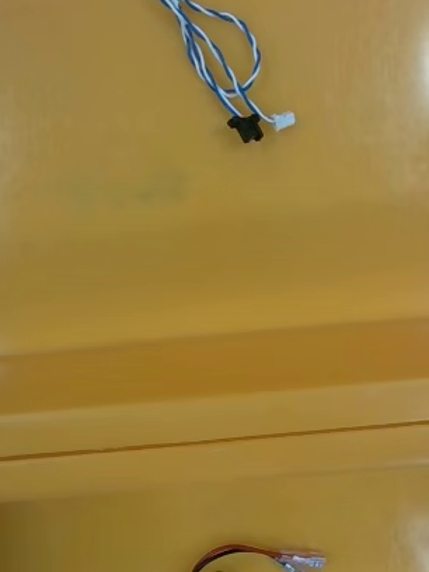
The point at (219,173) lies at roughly 9 inches from the camera.
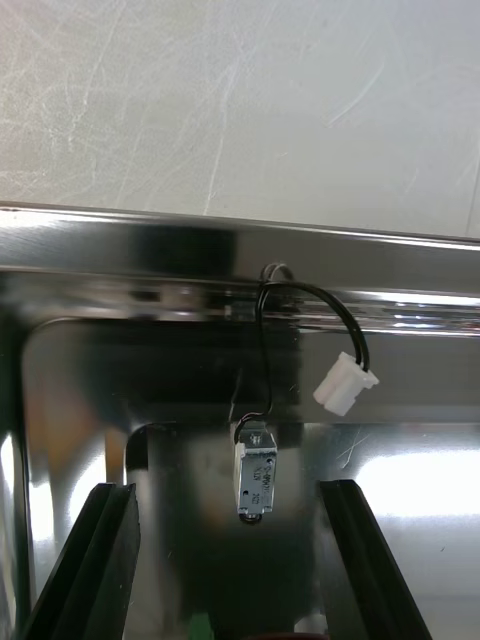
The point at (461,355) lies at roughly 5 inches from the camera.
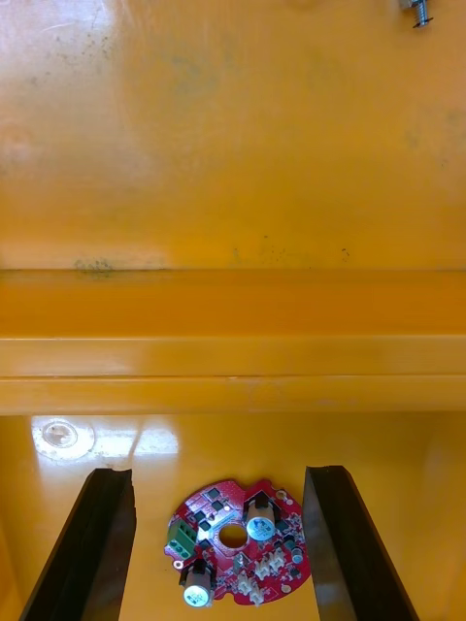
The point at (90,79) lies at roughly 6 inches from the camera.
